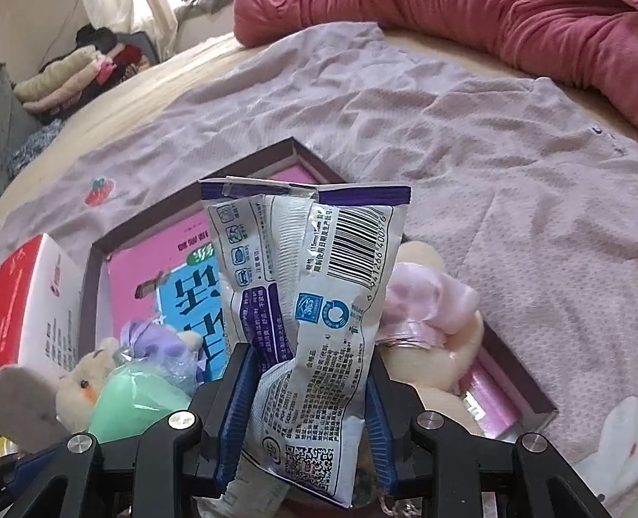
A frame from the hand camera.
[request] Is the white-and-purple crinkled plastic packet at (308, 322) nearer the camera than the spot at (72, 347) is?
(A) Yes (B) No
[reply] A
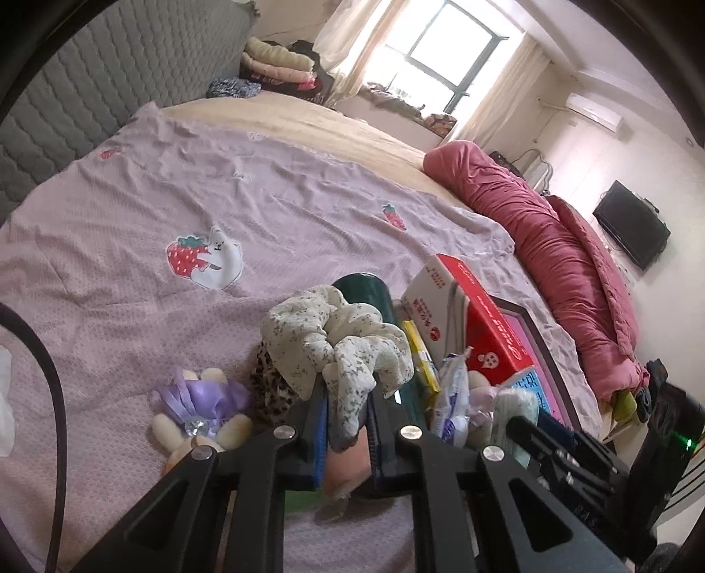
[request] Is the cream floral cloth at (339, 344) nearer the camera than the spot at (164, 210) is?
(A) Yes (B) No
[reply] A
